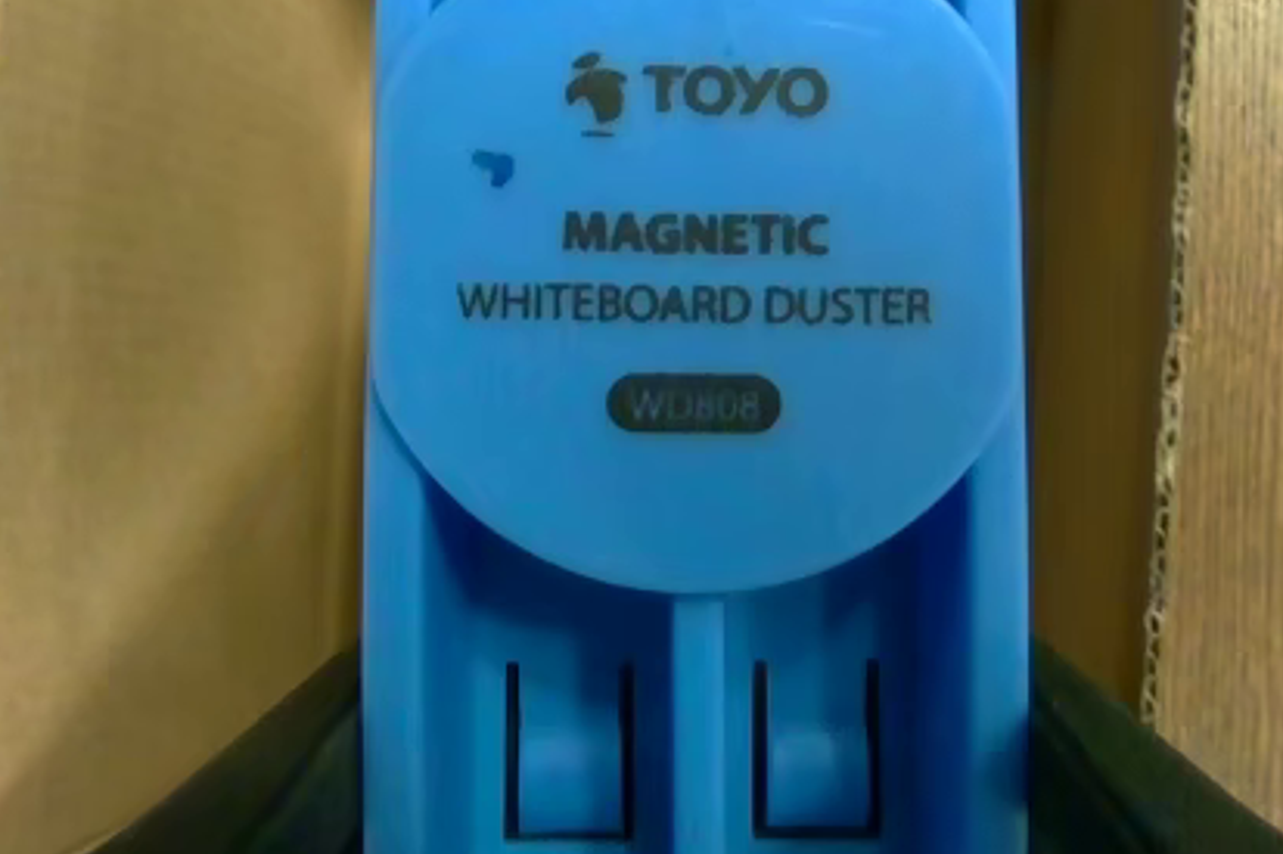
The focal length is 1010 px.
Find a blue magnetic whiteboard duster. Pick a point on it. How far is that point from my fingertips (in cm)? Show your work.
Where the fingertips would meet: pixel (697, 677), depth ≈ 9.5 cm
Blue magnetic whiteboard duster: pixel (700, 529), depth ≈ 7.3 cm
Forward = object depth − fingertip depth = 7.3 − 9.5 = -2.2 cm
Right of the fingertips ≈ 0.0 cm
Down from the fingertips ≈ -1.9 cm
Distance = √(forward² + right² + down²) = √((-2.2)² + 0.0² + (-1.9)²) = 2.9 cm
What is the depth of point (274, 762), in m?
0.067
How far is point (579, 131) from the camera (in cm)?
7.4
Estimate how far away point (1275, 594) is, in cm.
17.9
